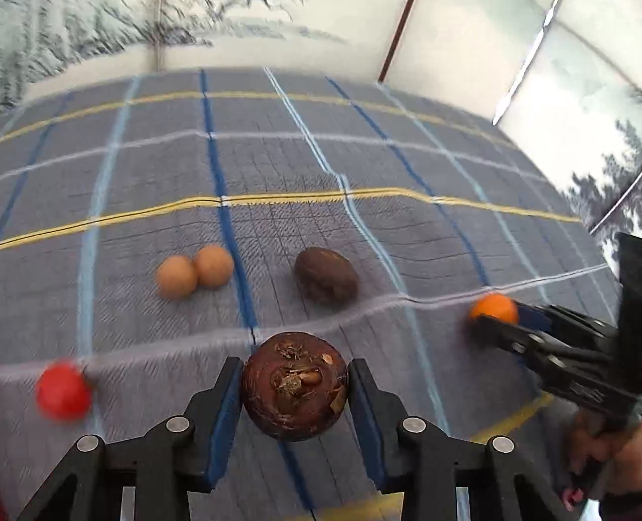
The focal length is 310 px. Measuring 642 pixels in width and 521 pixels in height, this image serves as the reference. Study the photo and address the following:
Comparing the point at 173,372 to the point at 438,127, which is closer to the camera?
the point at 173,372

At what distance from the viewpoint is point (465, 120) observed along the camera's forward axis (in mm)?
560

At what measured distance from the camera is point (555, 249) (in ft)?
1.16

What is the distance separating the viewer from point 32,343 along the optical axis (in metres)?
0.12

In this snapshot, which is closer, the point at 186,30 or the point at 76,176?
the point at 76,176

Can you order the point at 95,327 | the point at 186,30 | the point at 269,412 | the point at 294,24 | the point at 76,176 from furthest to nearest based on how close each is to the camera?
the point at 294,24, the point at 186,30, the point at 76,176, the point at 95,327, the point at 269,412

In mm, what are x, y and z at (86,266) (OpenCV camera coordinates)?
(-157, 1, 165)

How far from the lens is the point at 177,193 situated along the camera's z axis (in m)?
0.22

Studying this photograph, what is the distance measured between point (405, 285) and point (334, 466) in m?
0.14

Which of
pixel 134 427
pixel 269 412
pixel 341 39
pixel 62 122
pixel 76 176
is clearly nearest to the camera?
pixel 269 412

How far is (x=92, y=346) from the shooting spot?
137 mm

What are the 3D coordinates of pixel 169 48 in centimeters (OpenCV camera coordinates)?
(-27.6, -41.8, 43.9)

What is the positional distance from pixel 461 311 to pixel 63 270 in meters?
0.30

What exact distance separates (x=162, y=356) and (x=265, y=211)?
0.13 m

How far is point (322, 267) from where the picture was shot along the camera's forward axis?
0.18 metres

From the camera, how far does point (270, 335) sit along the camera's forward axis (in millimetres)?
174

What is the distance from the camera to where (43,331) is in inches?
5.11

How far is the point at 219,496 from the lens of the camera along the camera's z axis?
0.11m

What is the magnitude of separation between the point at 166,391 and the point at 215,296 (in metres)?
0.07

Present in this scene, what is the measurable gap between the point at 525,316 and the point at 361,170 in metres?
0.21

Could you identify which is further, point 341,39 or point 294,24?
point 341,39

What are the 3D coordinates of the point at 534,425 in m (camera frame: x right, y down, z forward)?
(0.178, 0.127, 0.179)

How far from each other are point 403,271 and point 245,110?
260 millimetres
